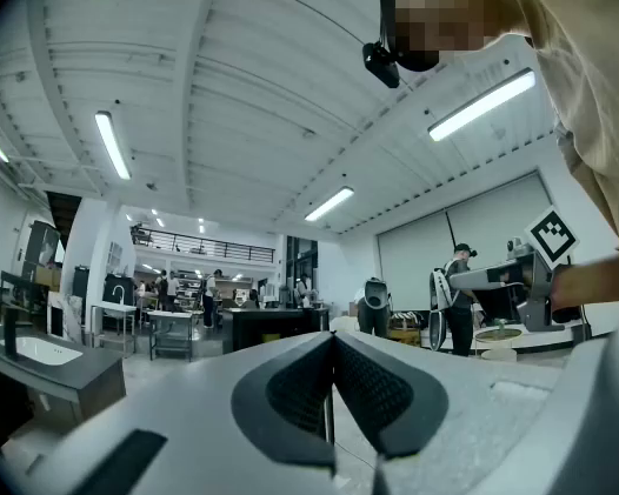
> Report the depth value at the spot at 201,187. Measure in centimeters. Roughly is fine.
about 299 centimeters
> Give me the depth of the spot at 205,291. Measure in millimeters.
about 4453 millimeters
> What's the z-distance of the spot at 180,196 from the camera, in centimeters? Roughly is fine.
about 286 centimeters
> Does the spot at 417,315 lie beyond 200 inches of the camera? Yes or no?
no
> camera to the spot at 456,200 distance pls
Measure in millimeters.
about 2469 millimeters
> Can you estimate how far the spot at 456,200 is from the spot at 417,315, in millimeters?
about 2257 millimeters
